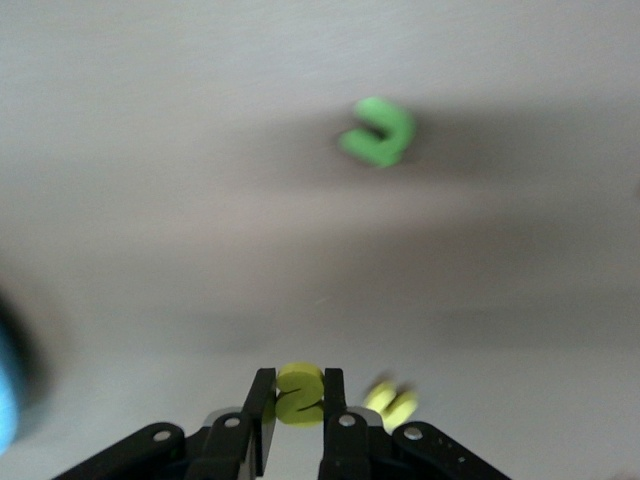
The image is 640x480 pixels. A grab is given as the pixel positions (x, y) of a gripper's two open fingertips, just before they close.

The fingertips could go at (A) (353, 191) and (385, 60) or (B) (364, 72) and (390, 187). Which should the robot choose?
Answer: A

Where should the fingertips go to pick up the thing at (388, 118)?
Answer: [[354, 184], [404, 75]]

